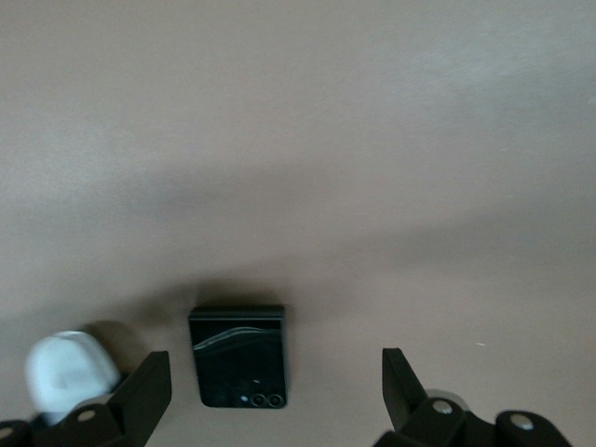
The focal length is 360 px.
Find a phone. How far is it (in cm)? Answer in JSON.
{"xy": [237, 356], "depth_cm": 26.1}
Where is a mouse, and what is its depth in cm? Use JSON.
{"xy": [63, 372], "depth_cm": 25.7}
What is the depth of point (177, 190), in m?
0.256
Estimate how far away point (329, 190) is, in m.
0.247
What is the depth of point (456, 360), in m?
0.271
